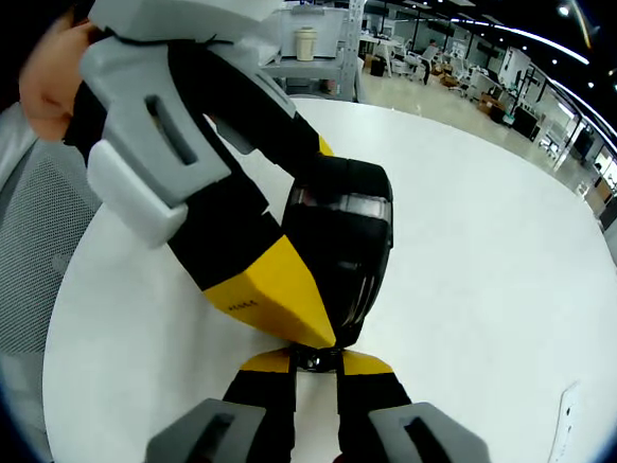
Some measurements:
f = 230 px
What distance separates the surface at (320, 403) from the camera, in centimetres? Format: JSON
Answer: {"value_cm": 10.2}
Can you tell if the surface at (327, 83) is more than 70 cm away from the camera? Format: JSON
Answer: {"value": true}
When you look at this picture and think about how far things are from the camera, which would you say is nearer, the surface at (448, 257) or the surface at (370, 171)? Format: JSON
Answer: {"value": "surface at (370, 171)"}
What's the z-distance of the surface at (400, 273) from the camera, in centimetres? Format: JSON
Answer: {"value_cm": 15.2}
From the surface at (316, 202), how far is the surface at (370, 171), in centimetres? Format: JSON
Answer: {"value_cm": 2.8}
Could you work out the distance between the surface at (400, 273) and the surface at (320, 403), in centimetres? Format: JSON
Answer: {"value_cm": 10.5}
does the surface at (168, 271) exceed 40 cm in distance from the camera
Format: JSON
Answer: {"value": false}
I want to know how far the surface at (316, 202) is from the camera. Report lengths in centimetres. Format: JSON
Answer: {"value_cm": 8.2}
